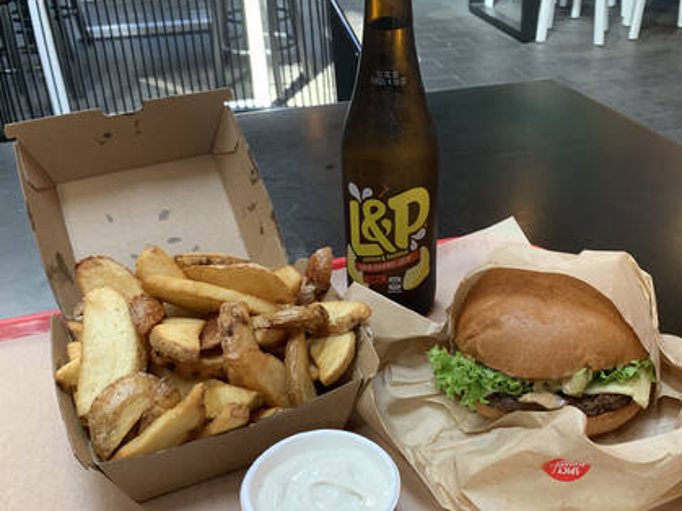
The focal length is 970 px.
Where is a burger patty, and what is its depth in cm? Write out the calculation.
Position in the image: (577, 401)
Edge pixels: (489, 402), (629, 402)
Span in pixels = 629 - 489 = 140 px
Actual span ~ 7.7 cm
Depth = focal length * actual span / span in pixels = 970 * 7.7 / 140 = 53.4 cm
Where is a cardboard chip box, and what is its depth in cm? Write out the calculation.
Position in the image: (170, 210)
Edge pixels: (114, 116), (225, 471)
Span in pixels = sqrt((225 - 114)**2 + (471 - 116)**2) = 372 px
Actual span ~ 22.5 cm
Depth = focal length * actual span / span in pixels = 970 * 22.5 / 372 = 58.7 cm
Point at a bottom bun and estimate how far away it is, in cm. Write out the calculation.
Position in the image: (591, 422)
Edge pixels: (476, 410), (635, 415)
Span in pixels = sqrt((635 - 476)**2 + (415 - 410)**2) = 159 px
Actual span ~ 8.7 cm
Depth = focal length * actual span / span in pixels = 970 * 8.7 / 159 = 53.1 cm
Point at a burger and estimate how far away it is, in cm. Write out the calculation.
Position in the image: (544, 350)
Edge pixels: (453, 331), (653, 375)
Span in pixels = sqrt((653 - 453)**2 + (375 - 331)**2) = 205 px
Actual span ~ 11.4 cm
Depth = focal length * actual span / span in pixels = 970 * 11.4 / 205 = 53.9 cm
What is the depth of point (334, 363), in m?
0.476
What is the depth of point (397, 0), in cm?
52.1
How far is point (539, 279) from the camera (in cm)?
56.4
